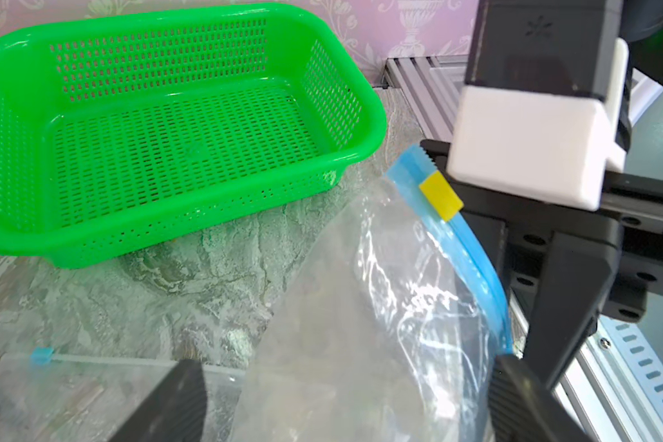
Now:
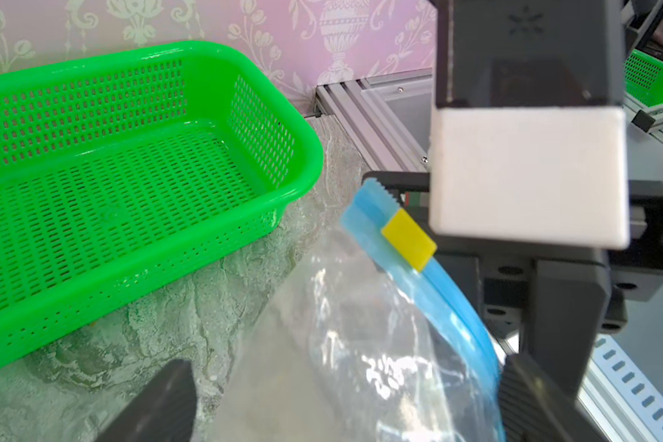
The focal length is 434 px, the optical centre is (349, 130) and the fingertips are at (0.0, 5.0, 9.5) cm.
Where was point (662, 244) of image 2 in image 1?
out of view
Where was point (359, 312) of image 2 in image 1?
[394, 246]
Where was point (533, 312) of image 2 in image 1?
[543, 276]
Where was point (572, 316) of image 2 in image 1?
[576, 284]
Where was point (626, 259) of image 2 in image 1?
[649, 252]
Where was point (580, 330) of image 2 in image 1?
[581, 296]
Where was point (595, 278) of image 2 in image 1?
[604, 255]
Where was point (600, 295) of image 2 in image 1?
[606, 270]
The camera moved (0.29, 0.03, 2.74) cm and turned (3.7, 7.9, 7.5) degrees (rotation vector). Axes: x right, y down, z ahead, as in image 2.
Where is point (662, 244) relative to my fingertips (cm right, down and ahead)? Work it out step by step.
Same point in image 1: out of view, so can't triangulate
Estimated depth ≈ 13.6 cm
Right of the camera ≈ 9.8 cm
Down from the camera ≈ 3.4 cm
Offset = (right, down, depth) - fingertips = (9.8, 3.4, 13.6) - (0.0, 5.0, 9.5) = (9.8, -1.6, 4.1) cm
Would the fingertips close on that exact spot? no
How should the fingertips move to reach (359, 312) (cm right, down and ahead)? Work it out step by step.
Same point in image 1: (394, 246)
Lens distortion: small
With the camera's turn undone = (394, 246) rotated by (-3.7, -7.9, -7.5) degrees = (351, 273)
Disparity in y = 273 - 312 = -39 px
Pixels from centre = 273 - 130 = 143 px
Depth = (focal length · move down - pixels from centre · move ahead) / disparity = (434 · 0.03 - 143 · 2.74) / (-39) = (13.02 - 391.82) / (-39) = -378.8 / (-39) = 9.7 cm
Right of the camera ≈ 0.2 cm
Down from the camera ≈ 3.8 cm
Offset = (right, down, depth) - fingertips = (0.2, 3.8, 9.7) - (0.0, 5.0, 9.5) = (0.2, -1.2, 0.2) cm
Would the fingertips close on that exact spot? maybe
